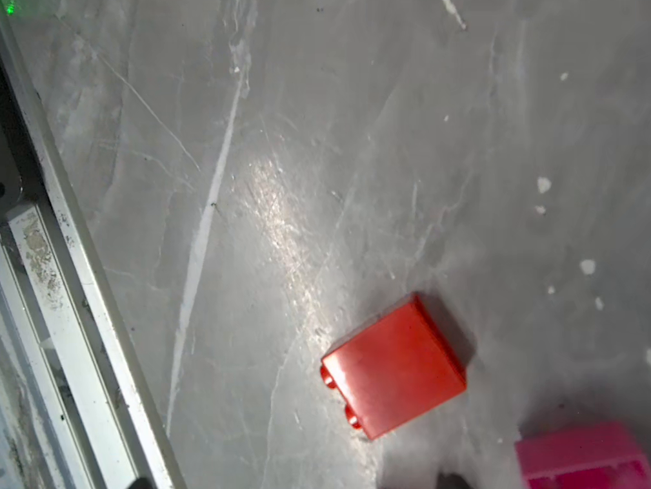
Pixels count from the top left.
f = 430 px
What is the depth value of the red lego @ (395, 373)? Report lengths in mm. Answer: approx. 144mm
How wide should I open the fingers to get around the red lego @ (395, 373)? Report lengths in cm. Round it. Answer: approx. 4cm
